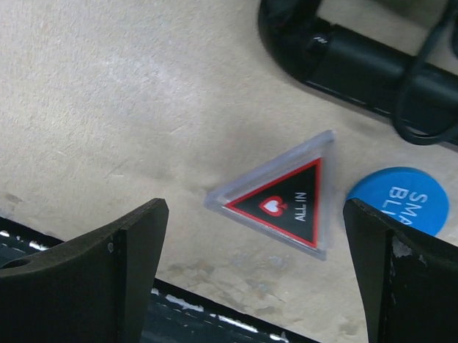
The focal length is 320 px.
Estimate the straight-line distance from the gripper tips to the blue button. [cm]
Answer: 6.8 centimetres.
